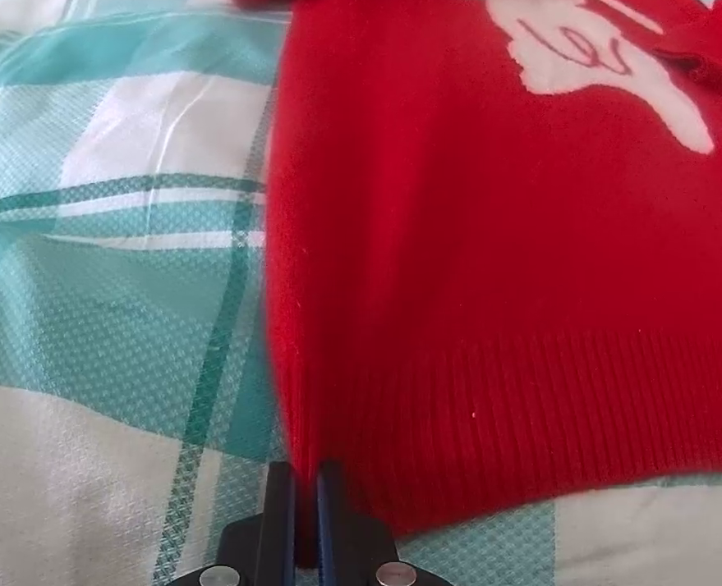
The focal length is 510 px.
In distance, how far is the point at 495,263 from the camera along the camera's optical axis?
0.510 ft

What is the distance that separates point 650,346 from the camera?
0.143m

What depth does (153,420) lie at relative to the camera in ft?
0.374

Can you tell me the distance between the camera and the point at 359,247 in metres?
0.150

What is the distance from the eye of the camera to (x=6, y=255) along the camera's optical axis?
0.138 metres

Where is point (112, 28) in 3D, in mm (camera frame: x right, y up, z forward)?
(-141, 164, 248)

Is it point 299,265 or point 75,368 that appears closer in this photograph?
point 75,368

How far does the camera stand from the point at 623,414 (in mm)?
130

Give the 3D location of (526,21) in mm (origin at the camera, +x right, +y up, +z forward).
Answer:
(106, 169, 272)

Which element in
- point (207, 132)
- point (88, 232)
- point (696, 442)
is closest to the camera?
point (696, 442)

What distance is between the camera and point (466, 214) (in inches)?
6.47

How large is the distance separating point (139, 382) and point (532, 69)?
0.746 ft

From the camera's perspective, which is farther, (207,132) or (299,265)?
(207,132)

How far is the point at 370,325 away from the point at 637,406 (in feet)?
0.273

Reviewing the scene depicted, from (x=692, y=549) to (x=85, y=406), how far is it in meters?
0.173

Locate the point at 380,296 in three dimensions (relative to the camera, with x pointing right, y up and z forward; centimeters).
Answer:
(0.6, -0.1, 14.2)

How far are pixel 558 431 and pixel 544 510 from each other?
2.2cm

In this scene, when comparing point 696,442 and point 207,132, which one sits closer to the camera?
point 696,442

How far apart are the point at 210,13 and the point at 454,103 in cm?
16.2

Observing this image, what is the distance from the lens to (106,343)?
4.82 inches

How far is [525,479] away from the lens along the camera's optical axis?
0.118m

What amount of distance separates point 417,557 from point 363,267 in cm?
8.0

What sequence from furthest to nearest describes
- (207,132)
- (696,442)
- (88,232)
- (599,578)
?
1. (207,132)
2. (88,232)
3. (696,442)
4. (599,578)
